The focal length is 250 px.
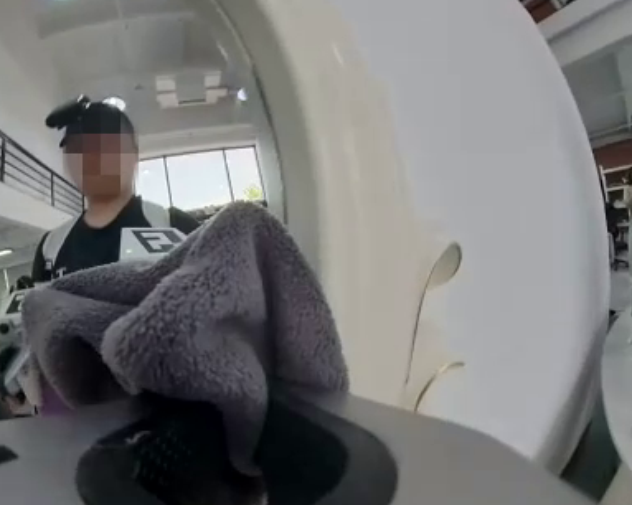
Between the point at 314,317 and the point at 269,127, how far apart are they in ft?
0.283

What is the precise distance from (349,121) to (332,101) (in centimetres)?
1.1

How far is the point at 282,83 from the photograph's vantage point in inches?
3.82

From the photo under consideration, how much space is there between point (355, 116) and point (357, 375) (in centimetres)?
10.6

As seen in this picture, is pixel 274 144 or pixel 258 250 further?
pixel 274 144

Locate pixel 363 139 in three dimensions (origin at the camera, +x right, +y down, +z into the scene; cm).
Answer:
(2.2, -4.7, 10.4)

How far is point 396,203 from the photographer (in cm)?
10.9

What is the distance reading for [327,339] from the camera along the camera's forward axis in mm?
91

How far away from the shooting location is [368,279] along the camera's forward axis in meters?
0.099

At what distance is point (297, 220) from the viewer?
100 millimetres

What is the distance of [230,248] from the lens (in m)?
0.080

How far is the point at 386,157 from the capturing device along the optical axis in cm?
10.9

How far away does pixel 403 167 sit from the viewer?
4.49 inches

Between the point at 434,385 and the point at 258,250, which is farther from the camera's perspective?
the point at 434,385

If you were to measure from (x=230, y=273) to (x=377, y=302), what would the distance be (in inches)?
2.30

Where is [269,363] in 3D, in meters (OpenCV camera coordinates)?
(-0.016, 0.043, 0.089)

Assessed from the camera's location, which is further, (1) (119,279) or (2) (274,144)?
(2) (274,144)

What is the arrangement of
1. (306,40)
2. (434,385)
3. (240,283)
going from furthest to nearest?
(434,385) → (306,40) → (240,283)

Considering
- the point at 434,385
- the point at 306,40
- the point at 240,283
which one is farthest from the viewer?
the point at 434,385

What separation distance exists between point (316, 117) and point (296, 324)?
79 millimetres

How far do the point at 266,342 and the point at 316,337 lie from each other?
0.018m

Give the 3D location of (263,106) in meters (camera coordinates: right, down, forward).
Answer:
(-0.022, -0.071, 0.110)

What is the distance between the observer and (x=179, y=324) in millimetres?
64
